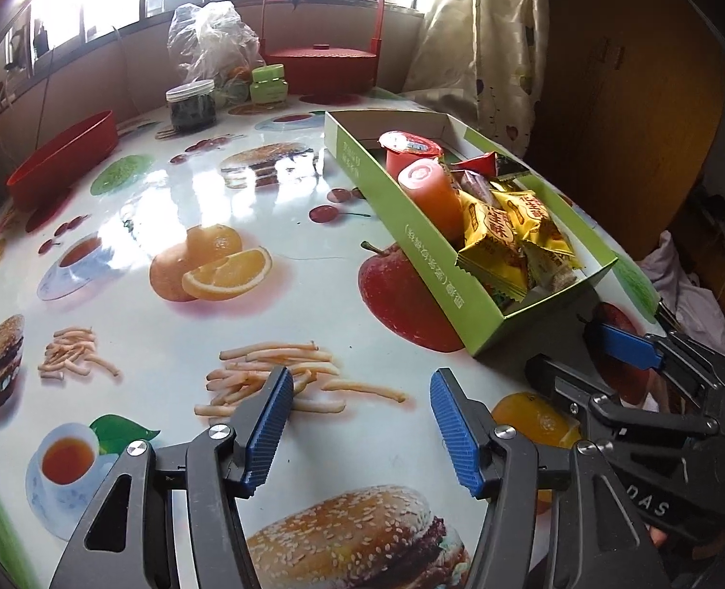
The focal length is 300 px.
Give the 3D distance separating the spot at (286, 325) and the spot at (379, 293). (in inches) 2.1 inches
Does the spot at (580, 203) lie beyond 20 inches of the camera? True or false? true
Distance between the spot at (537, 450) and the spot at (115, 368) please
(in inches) 7.3 inches
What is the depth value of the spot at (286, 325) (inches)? 5.6 inches
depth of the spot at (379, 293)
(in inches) 6.4 inches
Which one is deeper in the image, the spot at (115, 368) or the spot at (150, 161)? the spot at (150, 161)
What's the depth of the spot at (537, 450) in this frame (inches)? 2.5 inches
